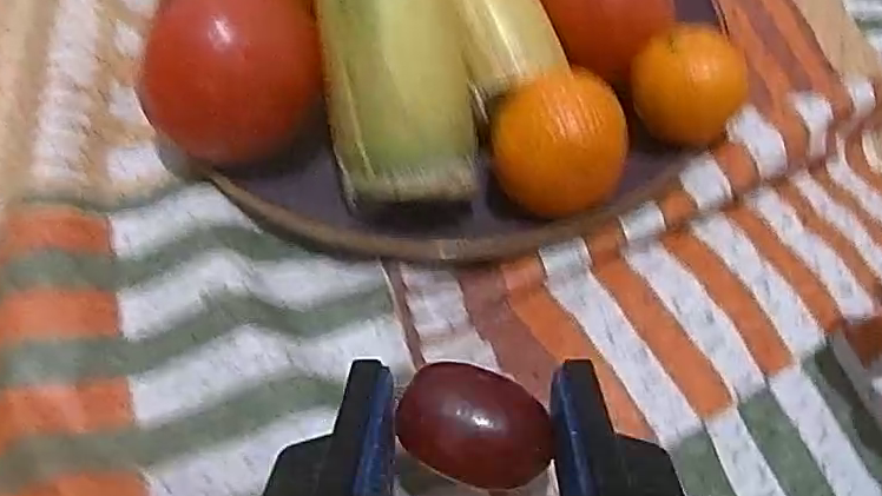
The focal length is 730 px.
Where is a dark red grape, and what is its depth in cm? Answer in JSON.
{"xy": [475, 425], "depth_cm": 11.3}
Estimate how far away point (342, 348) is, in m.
0.17
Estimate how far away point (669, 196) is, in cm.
20.2
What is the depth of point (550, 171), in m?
0.18
